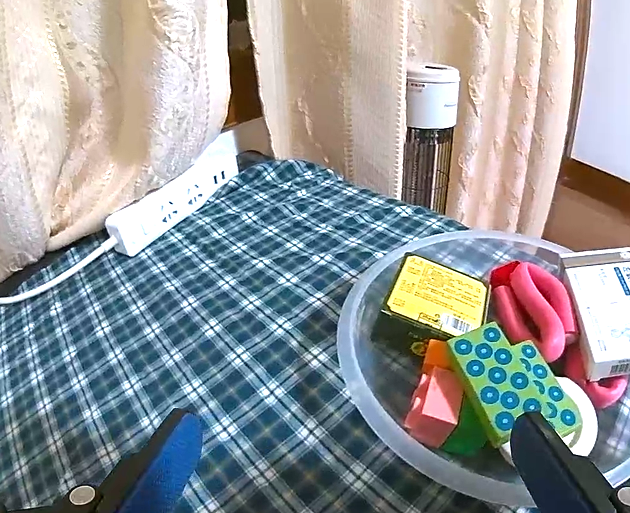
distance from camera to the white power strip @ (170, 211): 0.421 m
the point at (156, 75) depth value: 0.331 m
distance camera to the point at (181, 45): 0.325 m
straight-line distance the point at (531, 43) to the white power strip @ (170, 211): 1.063 m
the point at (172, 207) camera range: 0.422 m
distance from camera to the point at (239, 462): 0.197 m
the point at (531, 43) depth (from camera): 0.878 m
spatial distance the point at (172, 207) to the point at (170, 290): 0.129 m
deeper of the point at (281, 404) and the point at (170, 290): the point at (170, 290)
